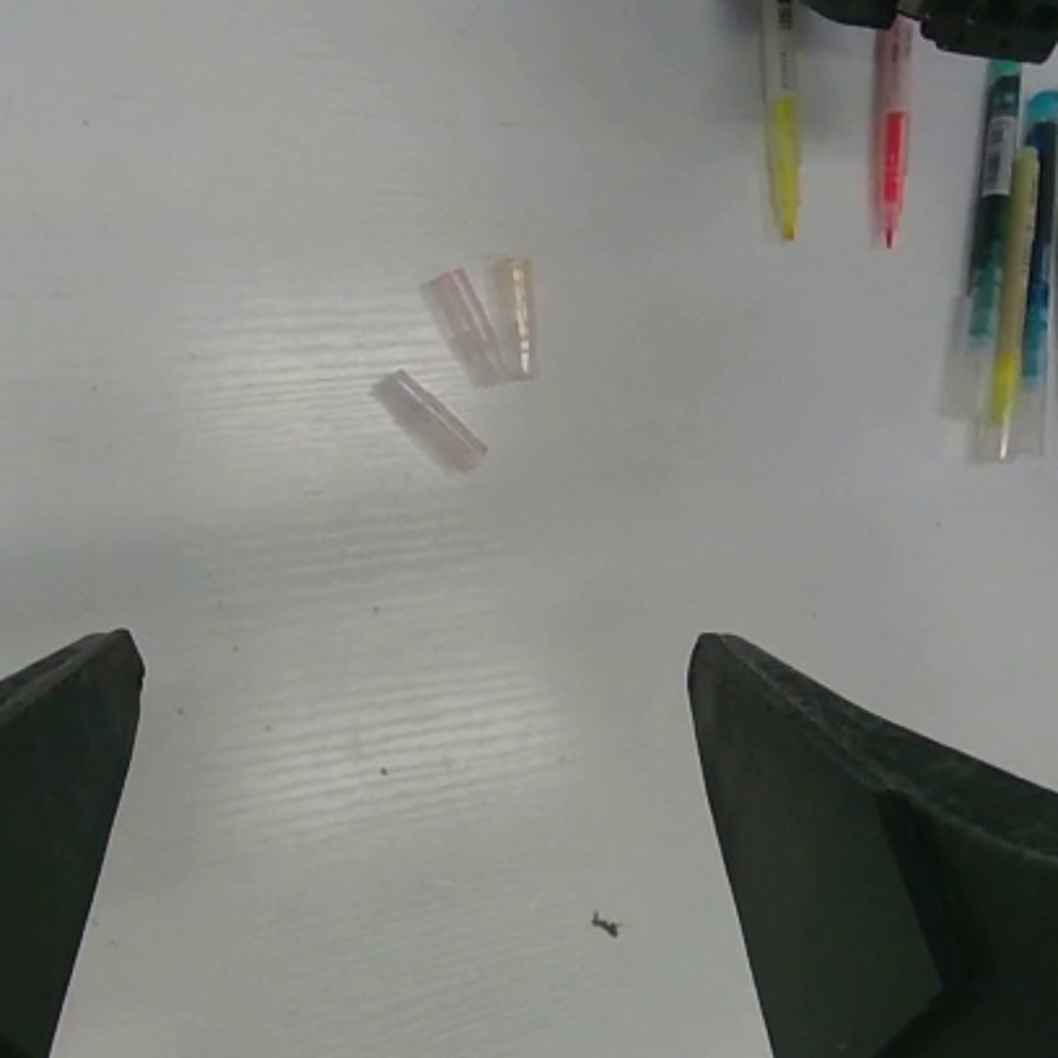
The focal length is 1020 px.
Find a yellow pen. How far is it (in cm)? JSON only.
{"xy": [997, 444], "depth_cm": 38.1}
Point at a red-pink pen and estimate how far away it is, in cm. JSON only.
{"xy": [903, 86], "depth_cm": 35.4}
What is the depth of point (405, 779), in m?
0.28
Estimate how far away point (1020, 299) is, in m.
0.37
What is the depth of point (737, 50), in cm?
32.3
